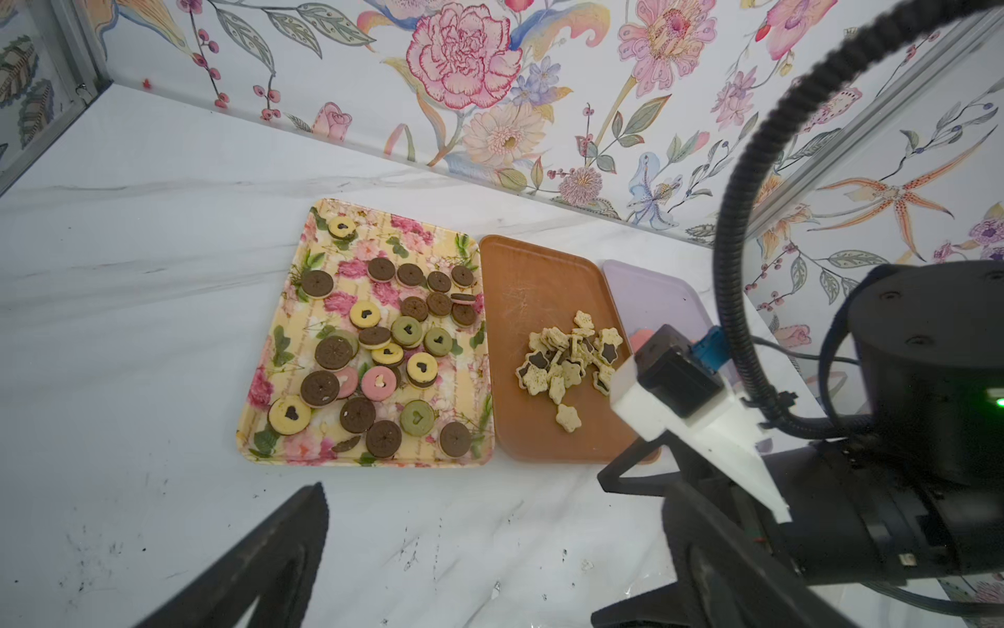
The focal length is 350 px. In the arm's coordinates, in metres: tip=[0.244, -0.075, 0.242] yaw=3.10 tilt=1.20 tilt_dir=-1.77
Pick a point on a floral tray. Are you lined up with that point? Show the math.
Floral tray: at (303, 446)
Where the gripper would land, going straight down: (375, 580)
Gap right in the picture ≈ -0.075 m
Gap up in the picture ≈ 0.081 m
Picture right, in the arm's axes = (cos(yaw), sin(yaw)) = (cos(3.10), sin(3.10)) = (-0.999, 0.042)
Picture up, in the arm's axes = (-sin(yaw), cos(yaw)) = (-0.042, -0.999)
Move = gap right · picture right + gap up · picture up = -0.075 · (-0.999, 0.042) + 0.081 · (-0.042, -0.999) = (0.072, -0.084) m
Goal = tip + move = (0.244, -0.075) + (0.072, -0.084) = (0.316, -0.159) m
Distance to move = √(0.072² + (-0.084)²) = 0.111 m
Lined up (within 0.02 m)? 0.111 ≥ 0.02, so no
